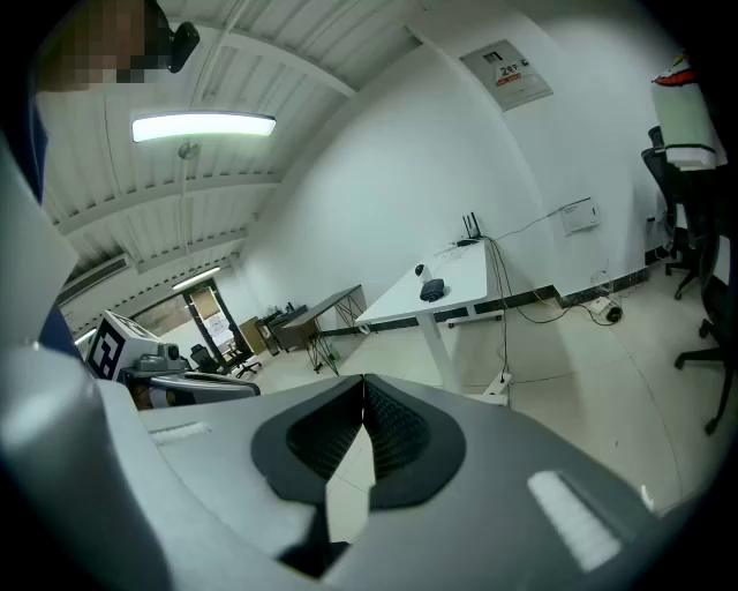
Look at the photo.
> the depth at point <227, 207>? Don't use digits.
Two hundred twenty-two centimetres.
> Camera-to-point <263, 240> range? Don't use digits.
Two hundred ninety-seven centimetres.
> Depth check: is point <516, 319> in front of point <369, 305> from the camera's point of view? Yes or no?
Yes.
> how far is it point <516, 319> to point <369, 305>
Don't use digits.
One hundred sixty-two centimetres.
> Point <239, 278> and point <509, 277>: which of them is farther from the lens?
Point <239, 278>.
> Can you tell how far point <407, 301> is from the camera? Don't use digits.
Seventy-seven centimetres.
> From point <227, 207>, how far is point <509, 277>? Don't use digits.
Three hundred eighty-two centimetres.
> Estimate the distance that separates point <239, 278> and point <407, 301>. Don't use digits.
Four hundred ninety-five centimetres.
